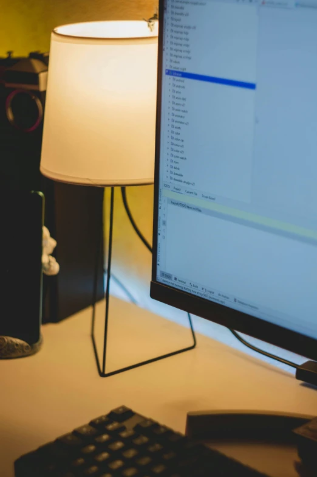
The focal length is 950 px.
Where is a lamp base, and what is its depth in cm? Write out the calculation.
Location: (107, 289)
Endpoints: (111, 188), (131, 367)
Span in the image = √((131 − 111)² + (367 − 188)²) = 180 px
Actual span ≈ 19.5 cm
Depth = focal length × actual span ÷ span in the image = 950 × 19.5 ÷ 180 = 102.9 cm
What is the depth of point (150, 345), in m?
1.092
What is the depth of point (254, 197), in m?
0.870
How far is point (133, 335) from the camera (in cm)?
111.4
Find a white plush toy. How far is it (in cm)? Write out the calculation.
Location: (47, 255)
Endpoints: (45, 227), (51, 275)
Span in the image = √((51 − 45)² + (275 − 227)²) = 48 px
Actual span ≈ 5.6 cm
Depth = focal length × actual span ÷ span in the image = 950 × 5.6 ÷ 48 = 110.8 cm
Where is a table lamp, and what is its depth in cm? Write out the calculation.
Location: (101, 113)
Endpoints: (101, 23), (101, 373)
Span in the image = 373 − 23 = 350 px
Actual span ≈ 35.8 cm
Depth = focal length × actual span ÷ span in the image = 950 × 35.8 ÷ 350 = 97.2 cm
